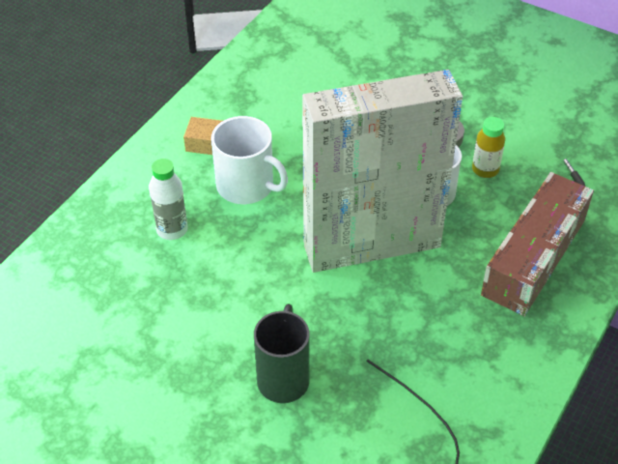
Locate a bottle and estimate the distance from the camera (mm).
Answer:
(167, 201), 1460 mm

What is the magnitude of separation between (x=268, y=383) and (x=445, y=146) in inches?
14.95

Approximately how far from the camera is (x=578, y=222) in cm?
150.1

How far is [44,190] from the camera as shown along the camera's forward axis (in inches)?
103.29

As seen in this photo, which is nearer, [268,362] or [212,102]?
[268,362]

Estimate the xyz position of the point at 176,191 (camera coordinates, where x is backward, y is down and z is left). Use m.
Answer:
(-1.458, -0.056, 0.186)

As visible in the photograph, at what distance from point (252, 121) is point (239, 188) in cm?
10.2

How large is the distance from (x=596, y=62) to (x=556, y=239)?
481mm

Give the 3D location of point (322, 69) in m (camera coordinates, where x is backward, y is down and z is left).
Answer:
(-1.770, -0.276, -0.022)

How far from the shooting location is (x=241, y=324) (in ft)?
4.67

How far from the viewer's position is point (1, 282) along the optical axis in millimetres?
1473

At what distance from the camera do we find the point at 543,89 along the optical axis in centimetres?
173.5

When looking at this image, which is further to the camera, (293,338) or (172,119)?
(172,119)

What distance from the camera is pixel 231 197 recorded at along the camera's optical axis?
61.55 inches

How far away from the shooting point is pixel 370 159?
133.4 centimetres

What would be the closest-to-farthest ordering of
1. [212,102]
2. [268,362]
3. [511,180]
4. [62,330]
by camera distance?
[268,362], [62,330], [511,180], [212,102]

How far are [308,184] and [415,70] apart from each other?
0.48m

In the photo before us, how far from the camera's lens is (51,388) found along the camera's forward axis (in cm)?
135.9
